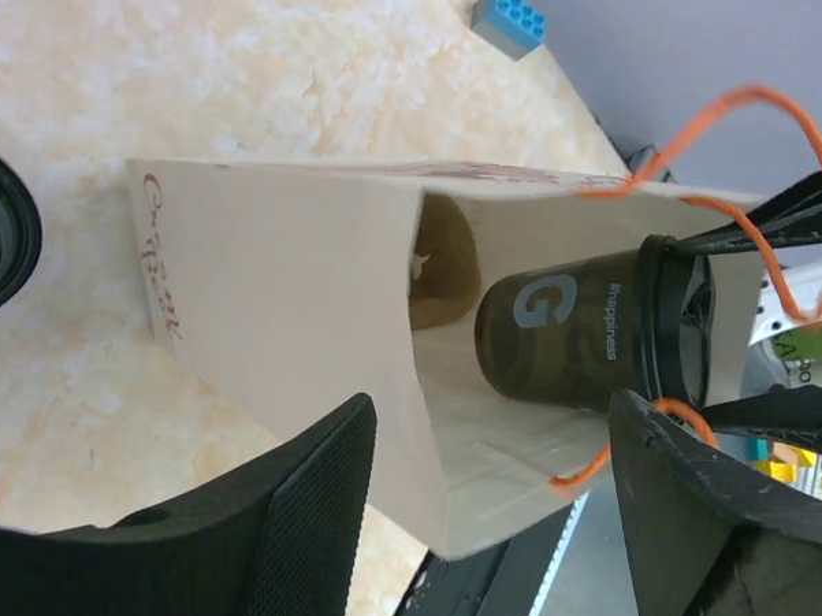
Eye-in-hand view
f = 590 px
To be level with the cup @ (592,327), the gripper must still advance 3.3 inches.
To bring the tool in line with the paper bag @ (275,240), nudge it left.
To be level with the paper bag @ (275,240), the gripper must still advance 3.0 inches.
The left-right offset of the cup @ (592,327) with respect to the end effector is 1.7 inches right.
